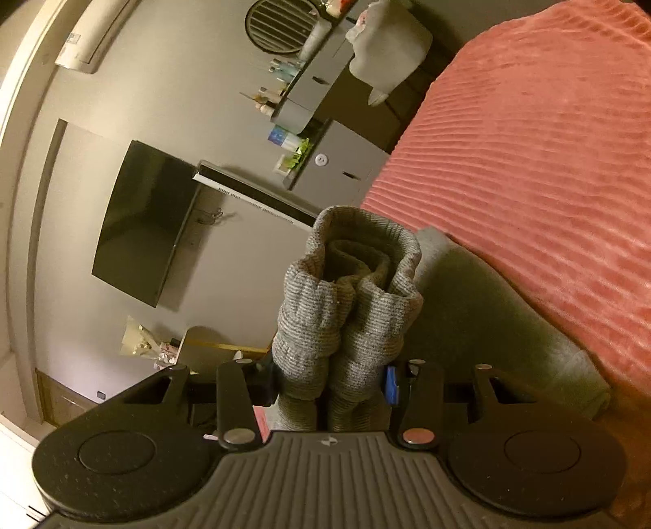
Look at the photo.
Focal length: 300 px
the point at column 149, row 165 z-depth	5.3 feet
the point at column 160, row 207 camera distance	5.7 feet
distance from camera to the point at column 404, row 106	4.6 feet
